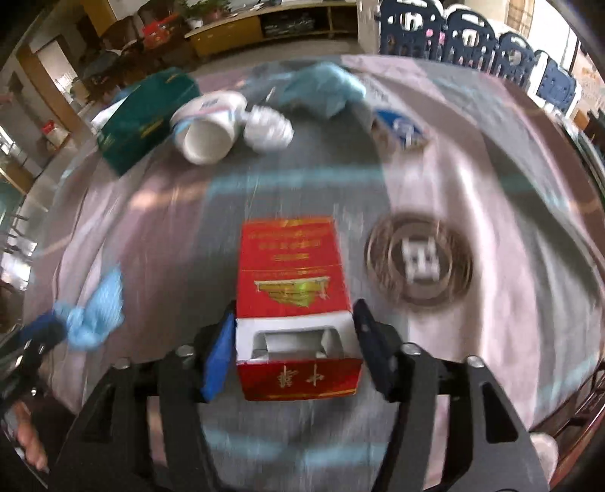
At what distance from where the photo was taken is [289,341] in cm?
9.5

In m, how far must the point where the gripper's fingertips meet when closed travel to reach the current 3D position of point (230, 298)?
0.06

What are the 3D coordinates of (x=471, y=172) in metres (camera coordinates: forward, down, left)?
(0.169, -0.069, -0.163)

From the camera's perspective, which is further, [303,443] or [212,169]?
[212,169]

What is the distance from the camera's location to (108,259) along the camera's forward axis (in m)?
0.18

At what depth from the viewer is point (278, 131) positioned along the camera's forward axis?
0.600 feet

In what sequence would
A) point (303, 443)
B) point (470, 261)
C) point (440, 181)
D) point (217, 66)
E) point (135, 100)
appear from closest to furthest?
point (303, 443) → point (470, 261) → point (440, 181) → point (135, 100) → point (217, 66)

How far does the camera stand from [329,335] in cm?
9.6

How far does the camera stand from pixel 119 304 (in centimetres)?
16.2

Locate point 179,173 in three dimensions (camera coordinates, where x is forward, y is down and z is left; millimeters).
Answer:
(217, -77, 128)

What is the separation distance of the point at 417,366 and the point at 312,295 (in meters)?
0.06

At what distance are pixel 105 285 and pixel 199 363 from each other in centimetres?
17.3

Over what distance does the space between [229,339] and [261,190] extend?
0.13 meters

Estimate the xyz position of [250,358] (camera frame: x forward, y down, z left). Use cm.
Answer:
(8.7, 4.7, 2.0)

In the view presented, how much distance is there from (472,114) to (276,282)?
1.051 feet

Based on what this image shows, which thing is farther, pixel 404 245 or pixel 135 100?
pixel 135 100

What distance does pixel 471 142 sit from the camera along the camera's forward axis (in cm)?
18.0

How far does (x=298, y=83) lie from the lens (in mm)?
192

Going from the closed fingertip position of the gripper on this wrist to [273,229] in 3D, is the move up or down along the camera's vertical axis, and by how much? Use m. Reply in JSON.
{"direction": "up", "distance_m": 0.045}

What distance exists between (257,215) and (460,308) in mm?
167

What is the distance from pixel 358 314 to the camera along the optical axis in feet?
0.32

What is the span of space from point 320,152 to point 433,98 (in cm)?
17.3

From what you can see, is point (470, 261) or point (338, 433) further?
point (470, 261)

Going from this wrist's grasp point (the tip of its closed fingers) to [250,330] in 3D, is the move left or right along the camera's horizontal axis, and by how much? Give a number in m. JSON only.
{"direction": "left", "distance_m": 0.022}

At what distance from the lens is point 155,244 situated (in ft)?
0.60

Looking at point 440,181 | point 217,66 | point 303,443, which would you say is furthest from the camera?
point 217,66

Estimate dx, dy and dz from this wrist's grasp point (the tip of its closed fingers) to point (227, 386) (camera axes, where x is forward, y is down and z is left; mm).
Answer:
(1, 57, 49)
